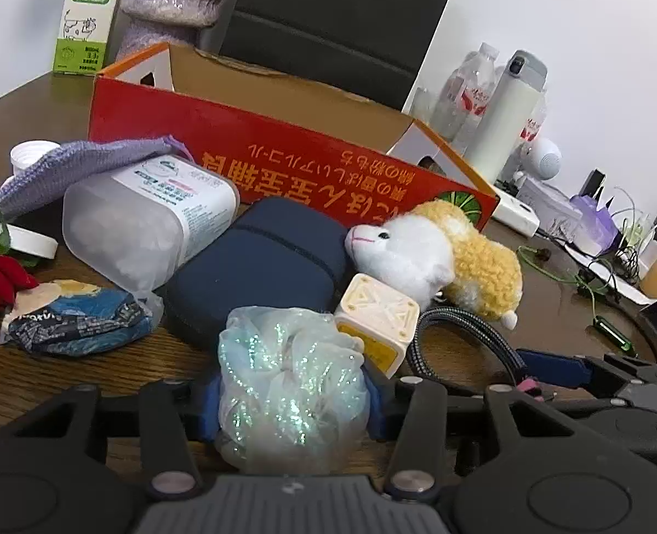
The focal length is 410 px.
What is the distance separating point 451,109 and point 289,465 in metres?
0.603

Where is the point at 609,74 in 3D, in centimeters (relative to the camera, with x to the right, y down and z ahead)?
(60.8, -40.0, 64.7)

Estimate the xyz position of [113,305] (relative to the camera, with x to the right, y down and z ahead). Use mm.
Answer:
(-79, 15, 136)

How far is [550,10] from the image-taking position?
55.9 centimetres

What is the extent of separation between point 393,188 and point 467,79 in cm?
42.4

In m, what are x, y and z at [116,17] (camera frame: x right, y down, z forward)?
(-0.280, -0.342, 0.425)

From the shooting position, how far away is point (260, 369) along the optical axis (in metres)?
0.119

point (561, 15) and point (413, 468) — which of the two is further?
point (561, 15)

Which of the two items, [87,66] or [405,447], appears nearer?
[405,447]

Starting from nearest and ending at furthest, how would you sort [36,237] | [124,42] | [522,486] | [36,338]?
1. [522,486]
2. [36,338]
3. [36,237]
4. [124,42]

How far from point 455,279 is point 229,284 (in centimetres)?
15.6

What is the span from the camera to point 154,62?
0.350 meters

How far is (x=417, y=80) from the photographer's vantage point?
24.64 inches

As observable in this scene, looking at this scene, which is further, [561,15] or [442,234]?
[561,15]

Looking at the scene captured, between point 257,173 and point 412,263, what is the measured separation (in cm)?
12.9

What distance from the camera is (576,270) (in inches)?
20.18

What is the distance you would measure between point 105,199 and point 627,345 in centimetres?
49.7

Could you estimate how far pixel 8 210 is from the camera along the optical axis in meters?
0.129

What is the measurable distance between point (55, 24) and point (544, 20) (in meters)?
0.836

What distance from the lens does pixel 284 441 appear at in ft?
0.355

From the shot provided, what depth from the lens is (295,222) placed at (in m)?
0.241

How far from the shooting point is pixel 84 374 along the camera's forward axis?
0.138 m

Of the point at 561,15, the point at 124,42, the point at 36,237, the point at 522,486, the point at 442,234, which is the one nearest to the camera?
the point at 522,486
